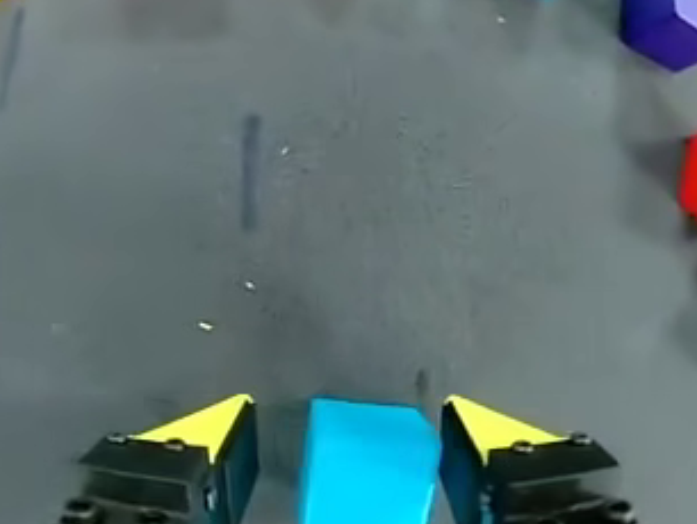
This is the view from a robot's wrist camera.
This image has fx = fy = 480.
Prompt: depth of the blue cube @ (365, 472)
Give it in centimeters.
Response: 10.1 cm

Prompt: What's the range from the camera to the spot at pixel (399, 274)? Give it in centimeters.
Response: 13.3 cm

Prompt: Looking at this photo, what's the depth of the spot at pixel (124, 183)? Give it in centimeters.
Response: 12.3 cm

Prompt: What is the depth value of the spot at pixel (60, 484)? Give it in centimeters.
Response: 11.9 cm

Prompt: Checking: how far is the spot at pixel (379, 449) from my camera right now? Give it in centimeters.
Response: 10.2 cm

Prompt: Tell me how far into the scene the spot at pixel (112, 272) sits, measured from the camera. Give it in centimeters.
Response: 12.3 cm

